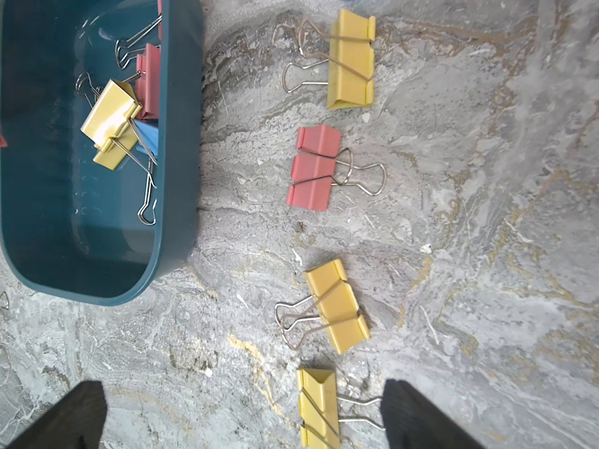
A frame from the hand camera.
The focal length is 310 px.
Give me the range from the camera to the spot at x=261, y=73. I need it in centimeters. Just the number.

22.5

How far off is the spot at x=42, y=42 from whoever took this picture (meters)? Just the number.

0.224

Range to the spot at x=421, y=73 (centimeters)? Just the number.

20.4

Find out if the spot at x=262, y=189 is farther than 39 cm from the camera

No

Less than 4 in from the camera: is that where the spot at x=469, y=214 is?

No

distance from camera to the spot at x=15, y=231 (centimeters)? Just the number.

21.1

